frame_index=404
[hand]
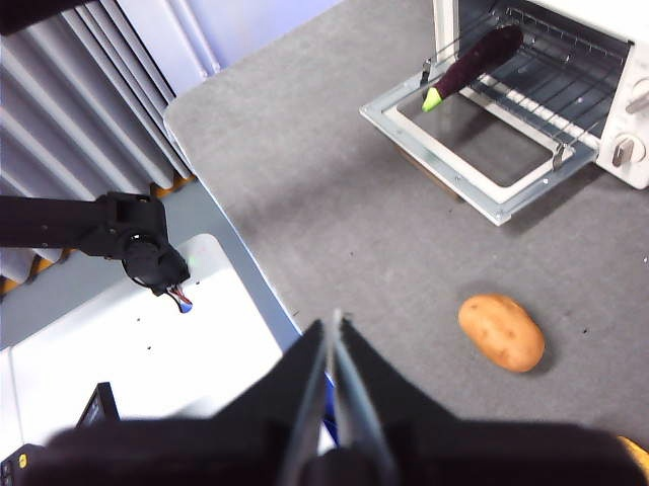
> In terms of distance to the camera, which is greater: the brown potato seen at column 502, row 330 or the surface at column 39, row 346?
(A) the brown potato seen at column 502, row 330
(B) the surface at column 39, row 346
(B) the surface at column 39, row 346
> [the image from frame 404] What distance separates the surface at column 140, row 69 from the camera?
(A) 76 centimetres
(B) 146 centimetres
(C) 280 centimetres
(B) 146 centimetres
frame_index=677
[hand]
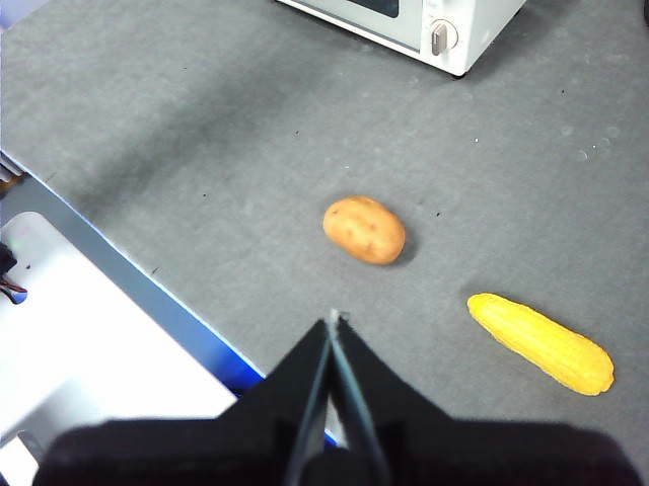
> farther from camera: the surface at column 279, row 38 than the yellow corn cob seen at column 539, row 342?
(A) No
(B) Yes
(B) Yes
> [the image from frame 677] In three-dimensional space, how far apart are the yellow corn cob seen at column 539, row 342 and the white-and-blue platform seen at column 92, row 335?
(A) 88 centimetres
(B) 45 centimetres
(B) 45 centimetres
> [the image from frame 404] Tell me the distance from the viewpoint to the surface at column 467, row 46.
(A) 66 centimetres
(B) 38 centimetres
(A) 66 centimetres
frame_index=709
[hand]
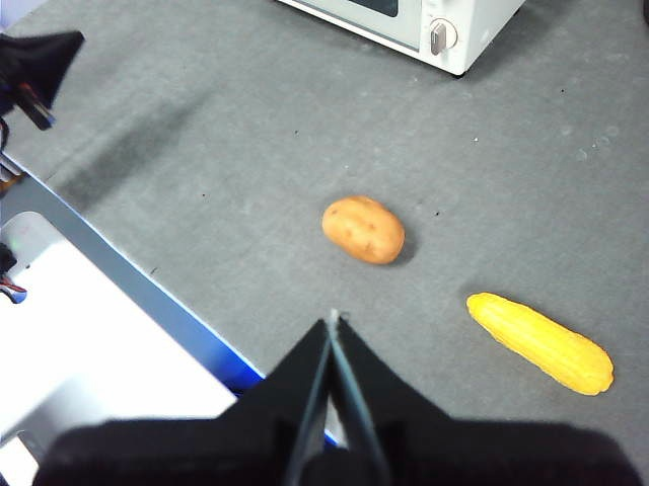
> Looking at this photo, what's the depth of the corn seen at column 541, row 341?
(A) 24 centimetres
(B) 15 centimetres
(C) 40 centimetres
(C) 40 centimetres
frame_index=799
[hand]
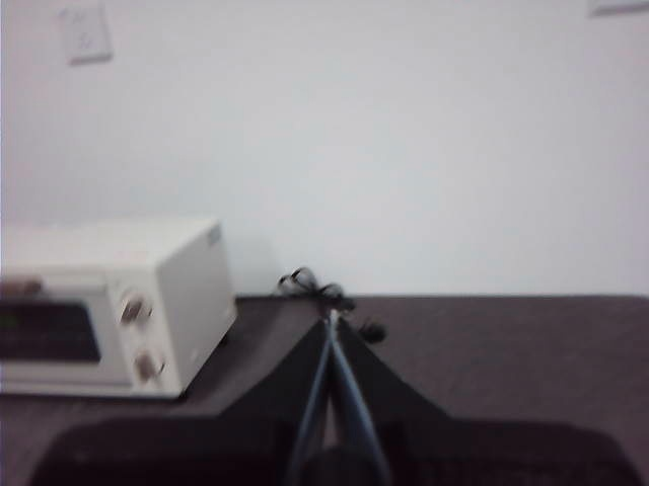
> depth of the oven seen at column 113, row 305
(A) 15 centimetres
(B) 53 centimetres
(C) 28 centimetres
(B) 53 centimetres
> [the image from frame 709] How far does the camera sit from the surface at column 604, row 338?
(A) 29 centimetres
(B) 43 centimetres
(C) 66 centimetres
(B) 43 centimetres
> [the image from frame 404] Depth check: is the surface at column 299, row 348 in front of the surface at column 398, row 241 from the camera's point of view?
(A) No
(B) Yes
(B) Yes
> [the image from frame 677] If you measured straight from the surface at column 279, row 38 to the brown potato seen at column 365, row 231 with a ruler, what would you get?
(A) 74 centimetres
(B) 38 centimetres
(B) 38 centimetres
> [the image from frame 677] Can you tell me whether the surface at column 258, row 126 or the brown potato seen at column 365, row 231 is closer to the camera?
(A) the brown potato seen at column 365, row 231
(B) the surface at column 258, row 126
(A) the brown potato seen at column 365, row 231
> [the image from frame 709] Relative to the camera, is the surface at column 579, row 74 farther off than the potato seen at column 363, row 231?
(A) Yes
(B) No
(A) Yes
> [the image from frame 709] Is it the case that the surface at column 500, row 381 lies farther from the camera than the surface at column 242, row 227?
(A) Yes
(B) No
(B) No
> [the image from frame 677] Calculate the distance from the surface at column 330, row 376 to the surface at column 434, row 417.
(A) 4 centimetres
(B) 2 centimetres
(A) 4 centimetres
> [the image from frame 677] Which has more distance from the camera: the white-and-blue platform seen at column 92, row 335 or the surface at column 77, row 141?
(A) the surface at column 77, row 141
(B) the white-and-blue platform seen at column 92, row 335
(A) the surface at column 77, row 141
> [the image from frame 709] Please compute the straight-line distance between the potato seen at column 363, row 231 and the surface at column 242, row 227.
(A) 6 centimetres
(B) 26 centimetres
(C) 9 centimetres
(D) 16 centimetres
(D) 16 centimetres
